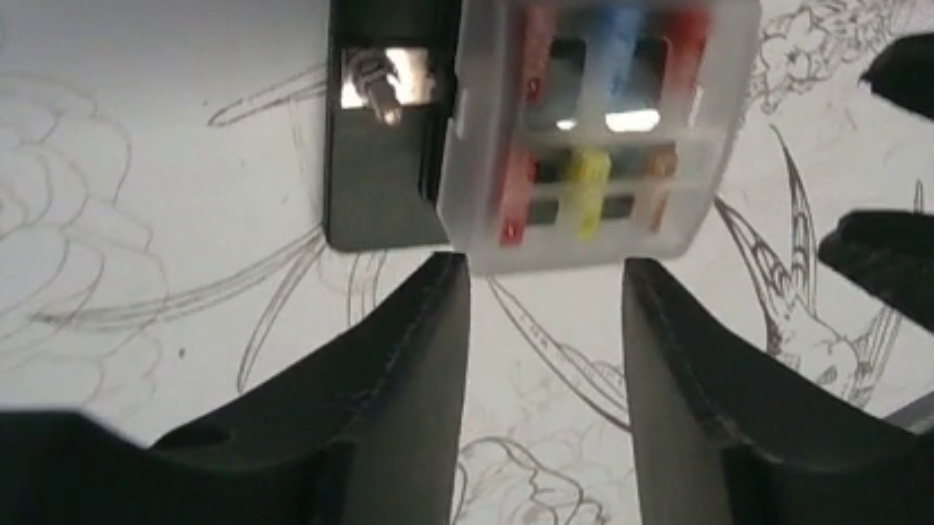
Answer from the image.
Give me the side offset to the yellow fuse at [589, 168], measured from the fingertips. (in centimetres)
1.3 cm to the right
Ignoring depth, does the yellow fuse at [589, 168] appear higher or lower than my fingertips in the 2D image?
higher
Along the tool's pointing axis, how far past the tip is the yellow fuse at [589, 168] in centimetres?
2.4 cm
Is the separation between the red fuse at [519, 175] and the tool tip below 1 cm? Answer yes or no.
no
